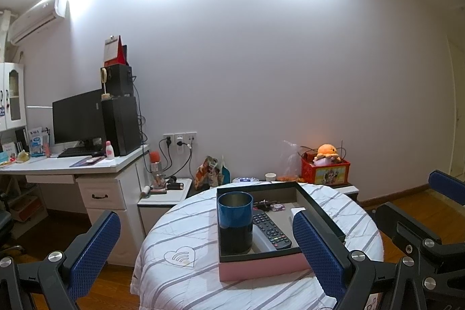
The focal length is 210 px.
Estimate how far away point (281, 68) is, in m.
1.305
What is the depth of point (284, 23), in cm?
122.6
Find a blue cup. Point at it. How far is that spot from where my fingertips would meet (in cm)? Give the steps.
Where the fingertips would meet: at (204, 205), depth: about 13.1 cm
Blue cup: at (238, 241), depth: about 35.9 cm
Forward = object depth - fingertip depth = 35.9 - 13.1 = 22.8 cm
Right of the fingertips: about 6.5 cm
Down from the fingertips: about 13.3 cm
Straight-line distance = sqrt(forward^2 + right^2 + down^2) = sqrt(22.8^2 + 6.5^2 + 13.3^2) = 27.2 cm
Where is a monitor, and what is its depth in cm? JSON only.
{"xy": [77, 115], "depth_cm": 135.9}
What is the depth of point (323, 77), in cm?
128.4
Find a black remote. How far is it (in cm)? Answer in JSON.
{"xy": [270, 230], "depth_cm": 41.3}
